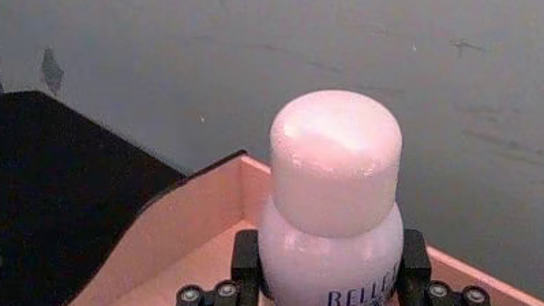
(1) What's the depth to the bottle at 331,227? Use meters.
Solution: 0.131 metres
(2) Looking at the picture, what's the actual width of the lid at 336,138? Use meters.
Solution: 0.031 metres
